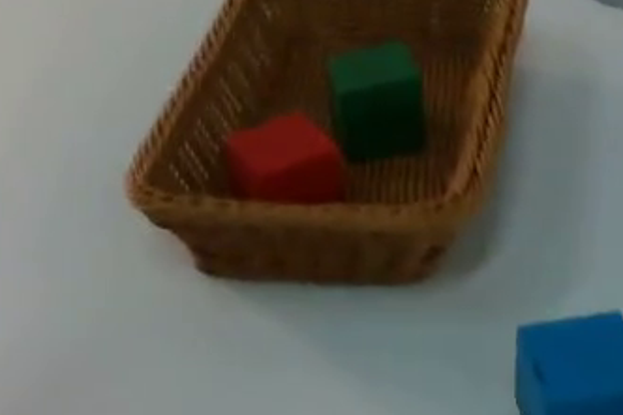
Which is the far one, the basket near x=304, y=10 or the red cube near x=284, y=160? That would be the basket.
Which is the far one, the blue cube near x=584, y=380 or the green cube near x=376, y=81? That would be the green cube.
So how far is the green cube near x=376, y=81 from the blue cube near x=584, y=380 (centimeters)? Best guess: 25.1 cm.
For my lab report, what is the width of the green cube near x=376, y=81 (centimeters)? Best guess: 5.3 cm.
